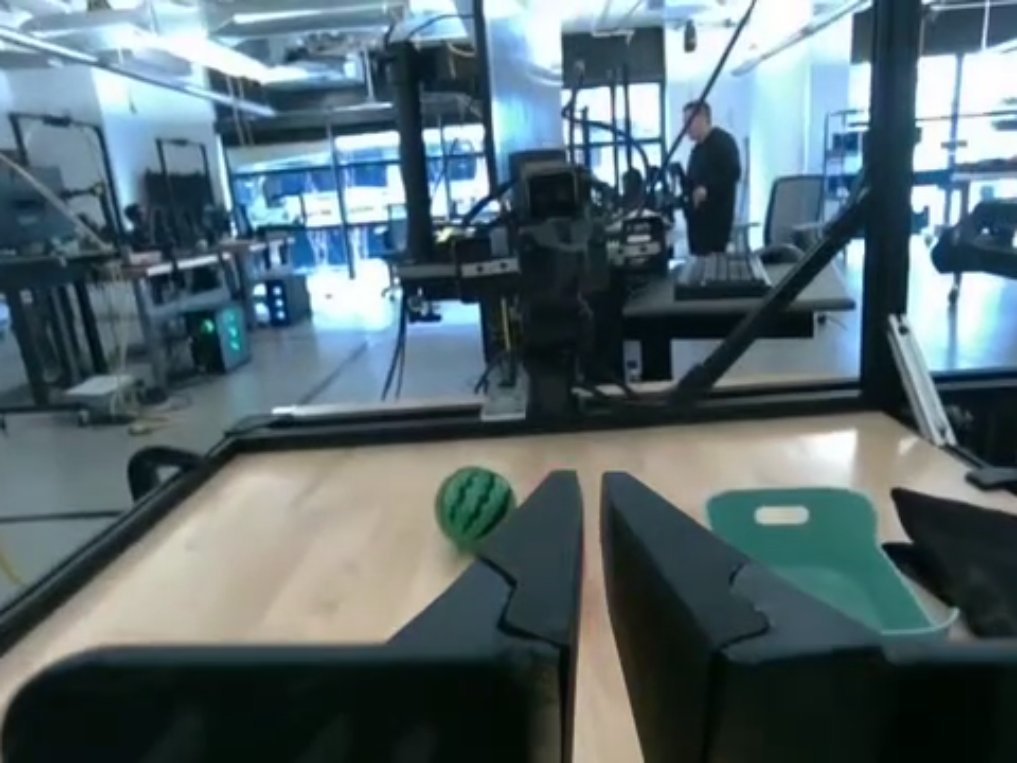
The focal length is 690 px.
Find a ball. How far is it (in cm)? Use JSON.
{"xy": [475, 499], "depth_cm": 51.2}
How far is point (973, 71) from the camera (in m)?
4.414
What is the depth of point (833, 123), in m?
4.523
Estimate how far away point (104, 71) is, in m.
4.914
